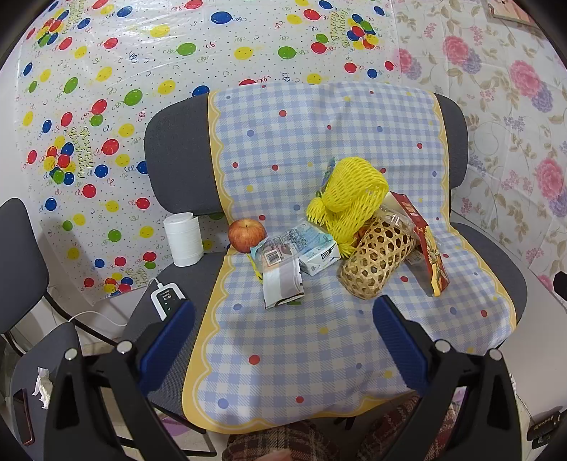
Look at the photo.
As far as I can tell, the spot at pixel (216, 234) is 67.5 centimeters from the camera.
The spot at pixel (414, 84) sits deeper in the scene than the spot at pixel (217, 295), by 20.0 centimeters.
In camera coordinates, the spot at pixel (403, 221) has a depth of 32.6 centimeters.
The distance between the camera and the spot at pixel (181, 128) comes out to 41.1 centimeters.
